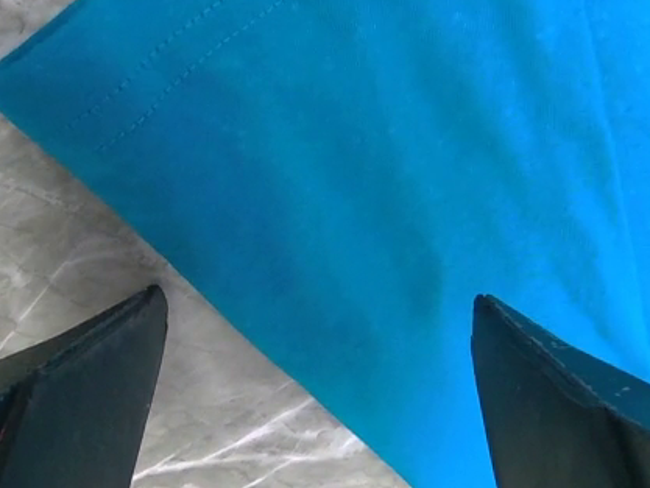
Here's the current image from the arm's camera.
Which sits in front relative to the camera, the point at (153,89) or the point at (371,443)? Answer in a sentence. Checking the point at (153,89) against the point at (371,443), the one with less depth is the point at (153,89).
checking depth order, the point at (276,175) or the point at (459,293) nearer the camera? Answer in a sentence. Of the point at (276,175) and the point at (459,293), the lower depth value goes to the point at (276,175).
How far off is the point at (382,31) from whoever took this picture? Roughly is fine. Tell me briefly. The camera depth at the point at (382,31) is 136 mm.
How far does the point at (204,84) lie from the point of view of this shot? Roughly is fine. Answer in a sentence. The point at (204,84) has a depth from the camera of 129 mm.
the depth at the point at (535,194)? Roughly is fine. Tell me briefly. The depth of the point at (535,194) is 174 mm.
